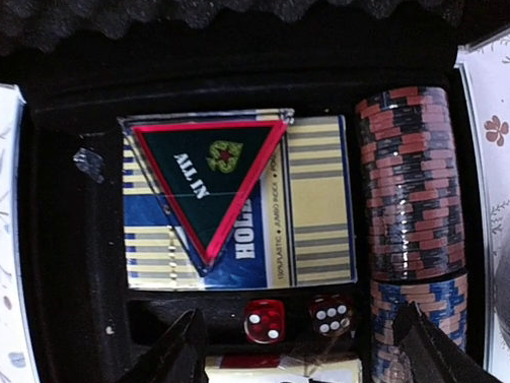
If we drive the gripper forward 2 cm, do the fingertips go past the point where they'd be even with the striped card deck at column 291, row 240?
nope
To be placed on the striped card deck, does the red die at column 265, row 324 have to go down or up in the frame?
up
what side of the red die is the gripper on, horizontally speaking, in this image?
right
